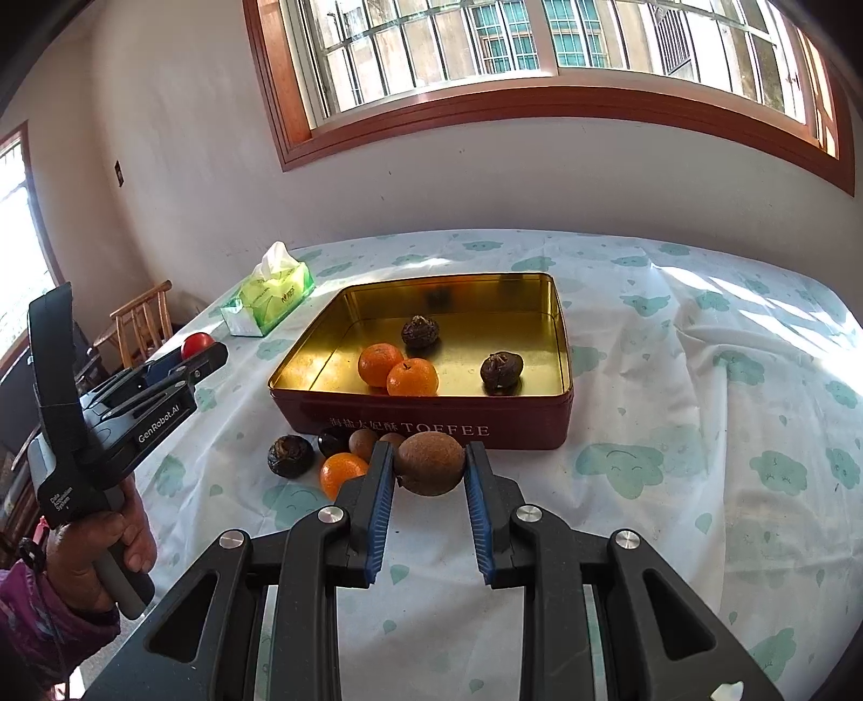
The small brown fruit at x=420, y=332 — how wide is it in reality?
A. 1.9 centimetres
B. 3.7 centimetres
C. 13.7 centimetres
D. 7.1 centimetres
B. 3.7 centimetres
